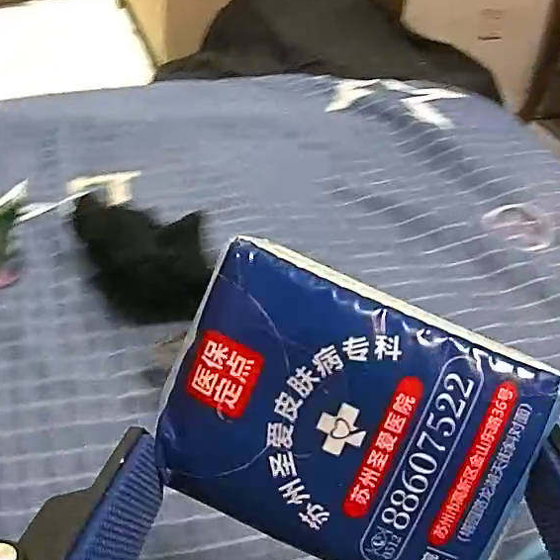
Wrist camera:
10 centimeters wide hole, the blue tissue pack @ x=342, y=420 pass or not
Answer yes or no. Yes.
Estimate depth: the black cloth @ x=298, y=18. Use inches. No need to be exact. ~52 inches.
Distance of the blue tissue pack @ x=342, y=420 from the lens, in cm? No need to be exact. ~11 centimeters.
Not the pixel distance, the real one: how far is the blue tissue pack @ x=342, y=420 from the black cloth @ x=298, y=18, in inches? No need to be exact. ~54 inches.
